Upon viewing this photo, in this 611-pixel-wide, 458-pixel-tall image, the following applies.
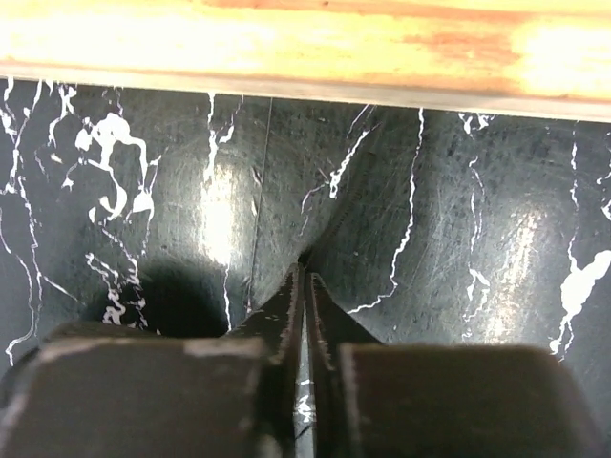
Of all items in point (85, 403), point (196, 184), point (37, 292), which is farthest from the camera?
point (37, 292)

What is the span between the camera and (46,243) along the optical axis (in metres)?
0.16

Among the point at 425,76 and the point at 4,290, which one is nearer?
the point at 425,76

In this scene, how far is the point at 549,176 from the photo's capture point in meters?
0.13

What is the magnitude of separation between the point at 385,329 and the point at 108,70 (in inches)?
5.87

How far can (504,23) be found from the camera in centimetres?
12.2

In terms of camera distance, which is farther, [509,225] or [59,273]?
[59,273]

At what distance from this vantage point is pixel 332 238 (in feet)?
0.48

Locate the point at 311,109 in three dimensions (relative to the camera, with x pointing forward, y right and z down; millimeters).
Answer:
(136, 1, -45)

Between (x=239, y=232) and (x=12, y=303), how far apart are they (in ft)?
0.39

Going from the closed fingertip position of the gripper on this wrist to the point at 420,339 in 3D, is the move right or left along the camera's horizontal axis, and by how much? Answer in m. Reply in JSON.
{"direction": "right", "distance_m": 0.047}

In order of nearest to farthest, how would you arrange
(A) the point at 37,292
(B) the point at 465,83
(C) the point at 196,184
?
(B) the point at 465,83
(C) the point at 196,184
(A) the point at 37,292

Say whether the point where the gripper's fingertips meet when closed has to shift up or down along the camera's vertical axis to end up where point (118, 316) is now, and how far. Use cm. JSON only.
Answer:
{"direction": "down", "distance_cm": 1.8}

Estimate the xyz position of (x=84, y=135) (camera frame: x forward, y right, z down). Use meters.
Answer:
(0.149, -0.091, -0.039)

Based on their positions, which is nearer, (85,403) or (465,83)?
(85,403)

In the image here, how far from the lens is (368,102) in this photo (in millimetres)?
133

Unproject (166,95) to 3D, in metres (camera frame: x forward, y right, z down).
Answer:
(0.142, -0.054, -0.052)

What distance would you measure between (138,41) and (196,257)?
8.5 centimetres

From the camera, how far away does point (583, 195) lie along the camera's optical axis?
13.2 centimetres

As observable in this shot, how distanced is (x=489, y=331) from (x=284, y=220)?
0.305 feet

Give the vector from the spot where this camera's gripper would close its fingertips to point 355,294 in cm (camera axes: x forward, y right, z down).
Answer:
(0.2, 2.1, 0.5)

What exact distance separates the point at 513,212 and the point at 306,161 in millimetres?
78

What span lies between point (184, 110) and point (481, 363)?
5.47 inches

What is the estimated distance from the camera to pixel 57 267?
166 mm

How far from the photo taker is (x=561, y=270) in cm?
13.9

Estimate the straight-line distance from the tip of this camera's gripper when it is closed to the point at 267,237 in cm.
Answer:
2.3

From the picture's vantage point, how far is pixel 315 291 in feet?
0.39
